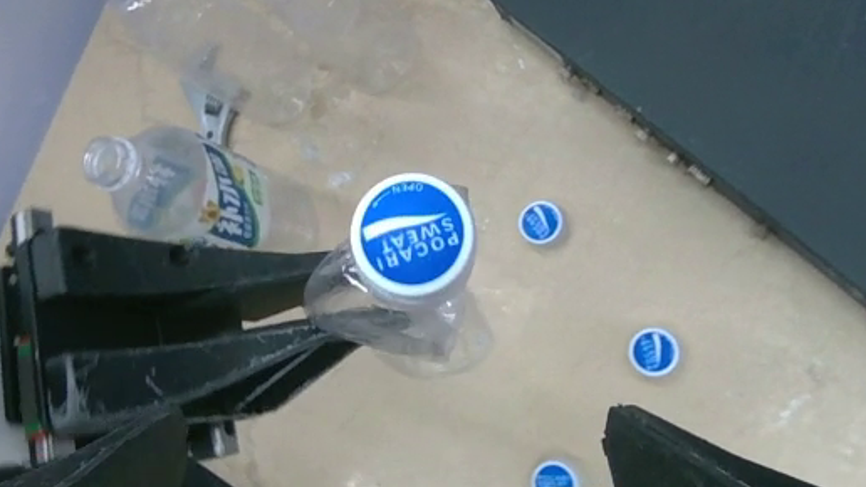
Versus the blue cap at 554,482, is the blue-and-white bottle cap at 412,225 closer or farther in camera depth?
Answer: Closer
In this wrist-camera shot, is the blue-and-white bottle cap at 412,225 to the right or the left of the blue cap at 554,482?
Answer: Left
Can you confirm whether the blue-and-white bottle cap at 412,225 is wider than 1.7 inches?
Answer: No
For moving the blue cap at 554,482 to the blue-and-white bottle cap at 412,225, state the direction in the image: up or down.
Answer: Up
